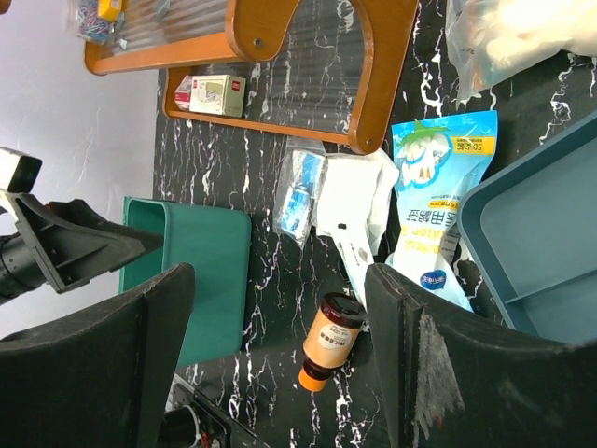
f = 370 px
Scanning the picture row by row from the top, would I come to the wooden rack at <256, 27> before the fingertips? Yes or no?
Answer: yes
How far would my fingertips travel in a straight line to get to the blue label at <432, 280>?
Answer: approximately 16.0 cm
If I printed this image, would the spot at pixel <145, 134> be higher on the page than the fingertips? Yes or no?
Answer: yes
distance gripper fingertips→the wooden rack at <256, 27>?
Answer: approximately 17.0 cm
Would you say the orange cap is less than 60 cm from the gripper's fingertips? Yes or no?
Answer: yes
